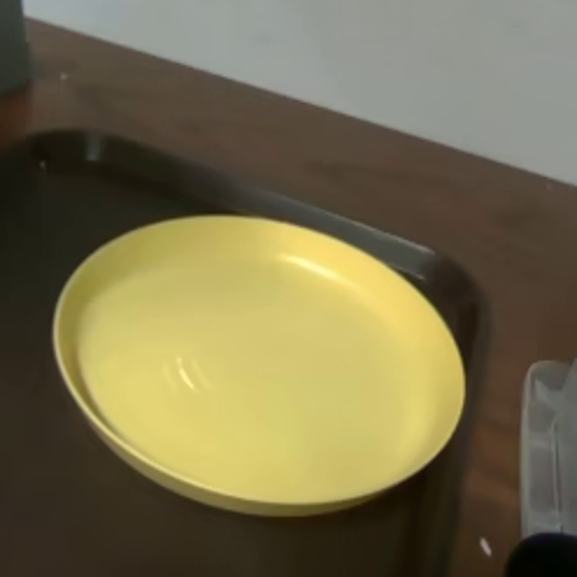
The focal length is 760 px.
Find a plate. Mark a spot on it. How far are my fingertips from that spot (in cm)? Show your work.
Where the fingertips would meet: at (277, 474), depth ≈ 9.5 cm
Plate: at (257, 352), depth ≈ 35.6 cm
Ahead = object depth − fingertip depth = 35.6 − 9.5 = 26.1 cm
Right of the fingertips ≈ -1.0 cm
Down from the fingertips ≈ 3.9 cm
Straight-line distance = √(ahead² + right² + down²) = √(26.1² + (-1.0)² + 3.9²) = 26.4 cm
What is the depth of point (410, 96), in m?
0.609
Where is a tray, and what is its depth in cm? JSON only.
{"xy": [50, 536], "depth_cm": 26.0}
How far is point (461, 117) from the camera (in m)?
0.602
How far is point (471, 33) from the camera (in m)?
0.572
